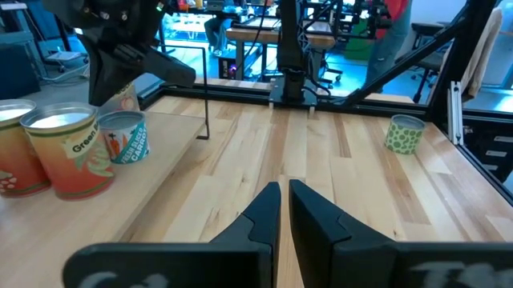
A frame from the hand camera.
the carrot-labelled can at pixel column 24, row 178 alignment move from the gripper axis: left: 29.2 cm and down: 8.6 cm
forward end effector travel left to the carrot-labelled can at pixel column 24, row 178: 17.8 cm
